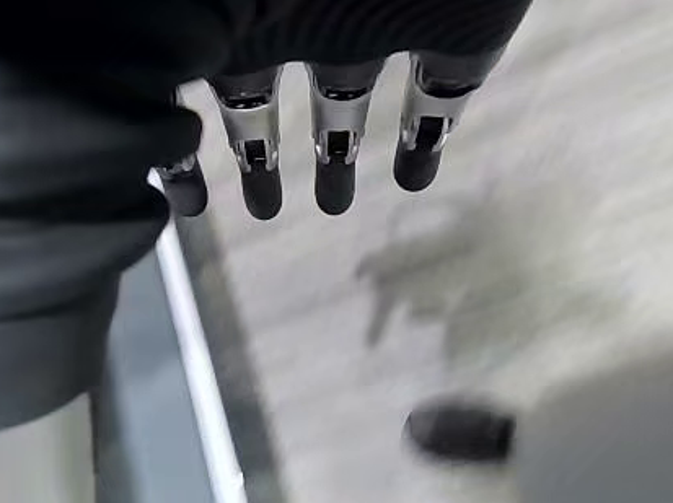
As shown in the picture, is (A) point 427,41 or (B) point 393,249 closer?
(A) point 427,41

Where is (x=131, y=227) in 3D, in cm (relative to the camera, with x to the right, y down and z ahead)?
(-2.3, -0.3, 5.6)

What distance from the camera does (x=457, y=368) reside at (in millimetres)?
517

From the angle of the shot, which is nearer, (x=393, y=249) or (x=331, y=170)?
(x=331, y=170)

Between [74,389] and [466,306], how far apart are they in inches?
19.35

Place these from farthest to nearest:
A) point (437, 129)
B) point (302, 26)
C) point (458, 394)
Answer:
point (458, 394) > point (437, 129) > point (302, 26)

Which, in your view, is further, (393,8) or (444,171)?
(444,171)

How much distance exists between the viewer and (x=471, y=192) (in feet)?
1.765

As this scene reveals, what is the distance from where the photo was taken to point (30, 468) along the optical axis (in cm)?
6.3

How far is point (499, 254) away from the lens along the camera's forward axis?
0.527m

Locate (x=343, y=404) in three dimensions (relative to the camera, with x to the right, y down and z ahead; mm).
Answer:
(7, 160, 530)

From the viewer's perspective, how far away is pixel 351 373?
0.533 metres

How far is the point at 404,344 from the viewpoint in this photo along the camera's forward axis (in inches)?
20.85

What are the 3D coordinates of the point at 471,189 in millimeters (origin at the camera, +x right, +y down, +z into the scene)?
(134, -61, 538)

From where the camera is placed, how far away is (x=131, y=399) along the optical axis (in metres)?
0.413

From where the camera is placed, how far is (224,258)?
0.571m

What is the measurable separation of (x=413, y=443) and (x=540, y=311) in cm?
17.8

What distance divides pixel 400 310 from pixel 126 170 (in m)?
0.495

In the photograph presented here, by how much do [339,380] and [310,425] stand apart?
0.189 ft

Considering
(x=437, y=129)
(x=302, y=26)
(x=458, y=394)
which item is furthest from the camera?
(x=458, y=394)

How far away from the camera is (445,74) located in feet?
0.359

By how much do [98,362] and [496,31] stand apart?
0.274ft

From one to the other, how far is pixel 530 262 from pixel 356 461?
0.862ft
